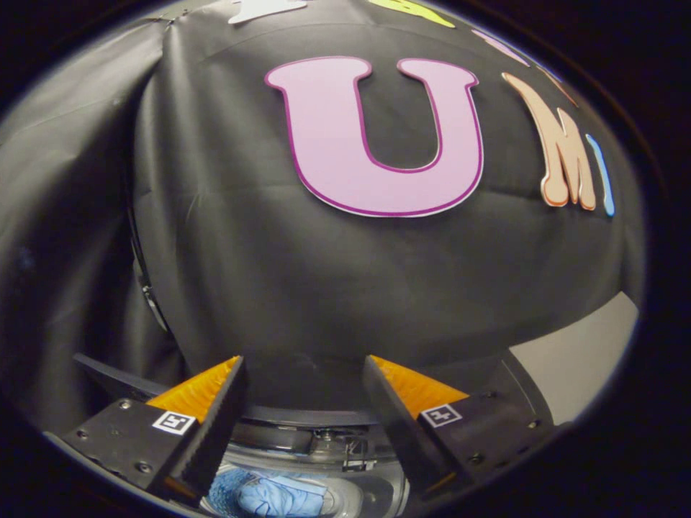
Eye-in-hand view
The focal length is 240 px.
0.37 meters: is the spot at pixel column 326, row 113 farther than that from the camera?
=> no
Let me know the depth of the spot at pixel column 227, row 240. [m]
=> 0.305
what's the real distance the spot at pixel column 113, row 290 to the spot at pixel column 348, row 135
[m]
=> 0.423
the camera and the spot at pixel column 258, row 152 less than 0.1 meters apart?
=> no
